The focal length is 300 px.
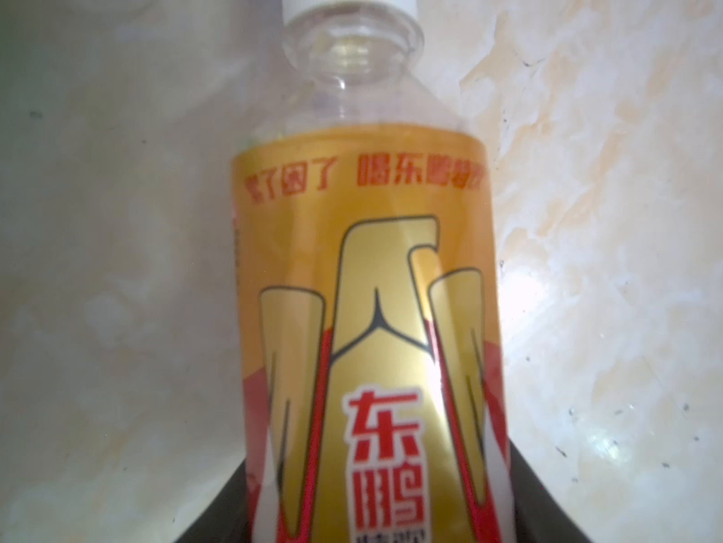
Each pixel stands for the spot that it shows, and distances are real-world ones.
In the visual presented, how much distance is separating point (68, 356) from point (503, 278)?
156 millimetres

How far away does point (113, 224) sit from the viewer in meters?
0.10

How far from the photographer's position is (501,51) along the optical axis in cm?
10.2

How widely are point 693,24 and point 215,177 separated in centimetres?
18.5

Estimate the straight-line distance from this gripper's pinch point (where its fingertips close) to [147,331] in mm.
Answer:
85

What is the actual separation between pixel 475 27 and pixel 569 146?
2.09 inches

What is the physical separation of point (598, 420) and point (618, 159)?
0.10 m

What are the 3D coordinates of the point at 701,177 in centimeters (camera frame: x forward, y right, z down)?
(11.2, 13.7, -3.5)

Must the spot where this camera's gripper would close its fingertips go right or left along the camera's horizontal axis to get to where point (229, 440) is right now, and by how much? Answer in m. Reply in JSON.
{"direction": "left", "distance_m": 0.054}

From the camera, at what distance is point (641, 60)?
0.10 meters

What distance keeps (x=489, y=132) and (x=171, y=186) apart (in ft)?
0.37

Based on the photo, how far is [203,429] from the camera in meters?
0.12

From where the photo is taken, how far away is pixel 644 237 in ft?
0.38

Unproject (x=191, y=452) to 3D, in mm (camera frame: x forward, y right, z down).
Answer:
(118, -62, 62)

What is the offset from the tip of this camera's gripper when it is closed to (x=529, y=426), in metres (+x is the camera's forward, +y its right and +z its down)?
(0.028, 0.065, 0.012)

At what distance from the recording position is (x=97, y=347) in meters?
0.11

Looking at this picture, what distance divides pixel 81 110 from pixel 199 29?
44 mm

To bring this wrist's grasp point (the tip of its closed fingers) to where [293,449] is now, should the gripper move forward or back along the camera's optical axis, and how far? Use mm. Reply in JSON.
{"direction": "back", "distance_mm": 42}

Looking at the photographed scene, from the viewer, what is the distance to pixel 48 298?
0.11 m

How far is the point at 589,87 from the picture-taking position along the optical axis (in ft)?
0.34

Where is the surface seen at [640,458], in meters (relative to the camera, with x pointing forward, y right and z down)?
(0.129, 0.123, 0.076)

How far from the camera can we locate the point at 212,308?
111 millimetres
